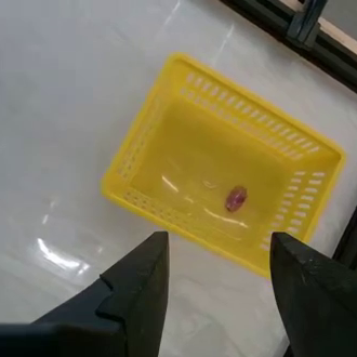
[request] What's the approach-axis offset to the yellow tray located at (218,173) from the fingertips?
A: 10.0 cm B: 14.0 cm C: 19.6 cm
[reply] C
[request] Does the ray from the fingers go within 5 cm of the yellow tray located at (218,173)?
A: No B: Yes
[reply] B
